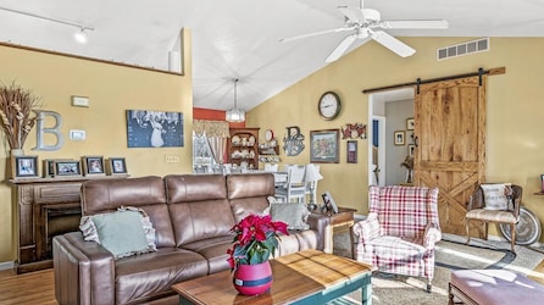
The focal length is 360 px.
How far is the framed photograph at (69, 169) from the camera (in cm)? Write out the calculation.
Endpoints: (54, 168), (80, 168)
Actual size ≈ 30.6 cm
Apparent size = 80 - 54 = 26 px
Depth = focal length * actual size / apparent size = 360 * 30.6 / 26 = 423.7 cm
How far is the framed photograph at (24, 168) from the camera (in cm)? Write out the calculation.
Endpoints: (13, 166), (38, 166)
Actual size ≈ 27.1 cm
Apparent size = 38 - 13 = 25 px
Depth = focal length * actual size / apparent size = 360 * 27.1 / 25 = 390.2 cm
